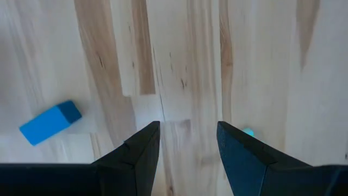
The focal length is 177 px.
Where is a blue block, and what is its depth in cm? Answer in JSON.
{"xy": [50, 122], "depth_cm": 20.9}
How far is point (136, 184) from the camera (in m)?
0.059
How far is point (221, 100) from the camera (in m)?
0.233
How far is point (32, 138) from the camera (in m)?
0.216
